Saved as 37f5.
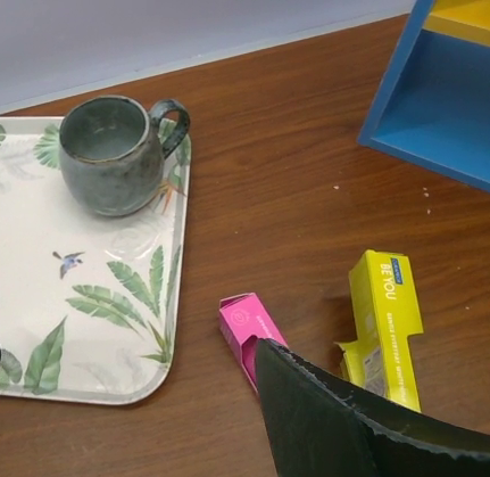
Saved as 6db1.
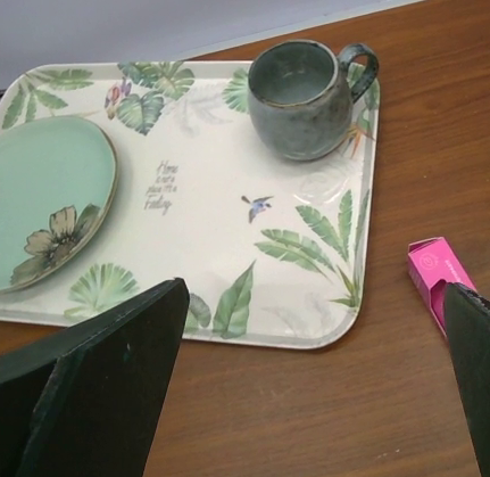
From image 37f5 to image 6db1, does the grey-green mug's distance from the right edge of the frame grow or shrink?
shrink
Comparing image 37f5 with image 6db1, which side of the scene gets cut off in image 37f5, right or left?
left
